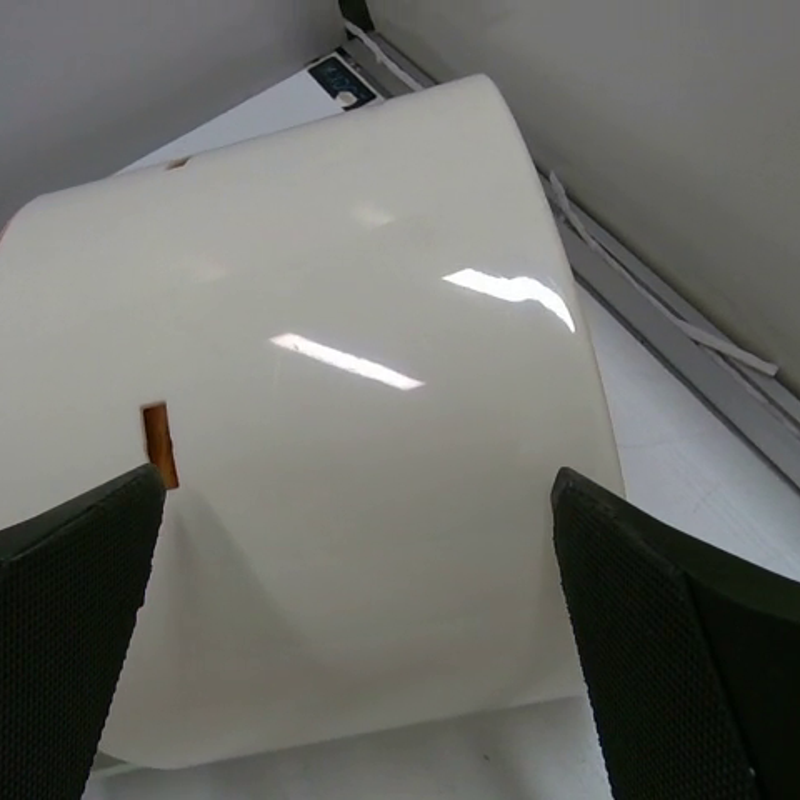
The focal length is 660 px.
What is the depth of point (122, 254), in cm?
18.2
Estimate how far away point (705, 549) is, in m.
0.10
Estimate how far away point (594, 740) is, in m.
0.31
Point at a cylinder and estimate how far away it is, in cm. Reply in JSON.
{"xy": [350, 417], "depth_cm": 15.6}
